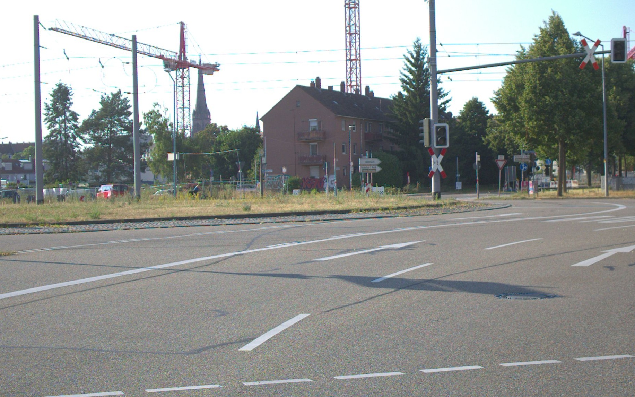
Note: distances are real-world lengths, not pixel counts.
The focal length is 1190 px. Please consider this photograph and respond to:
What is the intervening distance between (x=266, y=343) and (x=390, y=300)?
3.96 m

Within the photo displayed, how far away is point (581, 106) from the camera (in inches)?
3003

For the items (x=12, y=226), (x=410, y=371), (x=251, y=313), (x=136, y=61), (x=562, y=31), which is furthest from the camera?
(x=562, y=31)

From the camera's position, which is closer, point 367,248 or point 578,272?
point 578,272

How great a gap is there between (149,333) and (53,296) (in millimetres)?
3897

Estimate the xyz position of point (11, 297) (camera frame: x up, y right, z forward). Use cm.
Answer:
(-122, -379, 1474)

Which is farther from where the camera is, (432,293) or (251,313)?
(432,293)

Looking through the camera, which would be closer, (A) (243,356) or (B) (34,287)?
(A) (243,356)

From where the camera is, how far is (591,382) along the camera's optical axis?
8725 mm

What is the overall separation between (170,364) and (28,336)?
231 cm

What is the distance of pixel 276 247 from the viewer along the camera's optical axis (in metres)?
23.4

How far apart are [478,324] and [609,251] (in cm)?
996

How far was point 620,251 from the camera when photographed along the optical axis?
21.2 metres

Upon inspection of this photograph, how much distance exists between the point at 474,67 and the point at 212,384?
40849mm

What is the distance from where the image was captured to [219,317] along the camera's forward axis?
12.6 meters

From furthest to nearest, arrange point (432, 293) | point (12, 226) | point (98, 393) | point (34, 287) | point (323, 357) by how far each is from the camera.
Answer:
point (12, 226) > point (34, 287) > point (432, 293) > point (323, 357) > point (98, 393)

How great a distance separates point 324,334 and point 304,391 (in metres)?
2.94

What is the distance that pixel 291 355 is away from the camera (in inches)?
395

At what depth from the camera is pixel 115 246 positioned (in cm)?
2361

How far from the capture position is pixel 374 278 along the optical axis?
55.9 ft

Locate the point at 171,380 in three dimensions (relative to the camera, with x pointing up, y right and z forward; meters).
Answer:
(-1.34, -1.08, 8.79)

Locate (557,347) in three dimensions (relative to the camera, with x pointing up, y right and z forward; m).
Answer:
(-1.31, 2.13, 10.53)

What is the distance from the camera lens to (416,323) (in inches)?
475
